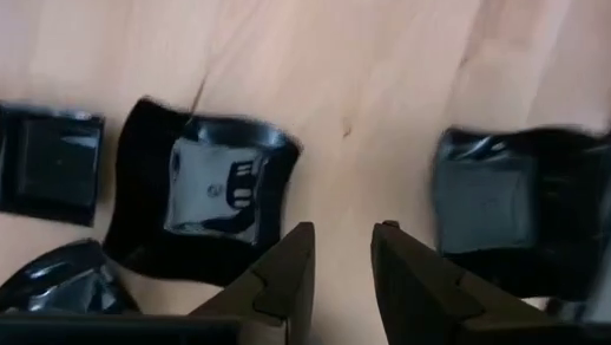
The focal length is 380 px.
How far back from the lens is the square plate at x=46, y=161?
[1] 39.8 cm
[2] 21.1 cm
Answer: 2
distance camera the wavy plate at x=204, y=196
[1] 10.8 cm
[2] 21.6 cm
[3] 43.2 cm
Answer: 2
Give the 3D distance separating the square plate at x=46, y=161 and the wavy plate at x=204, y=196.
[1] 19.8 cm
[2] 9.2 cm
Answer: 2
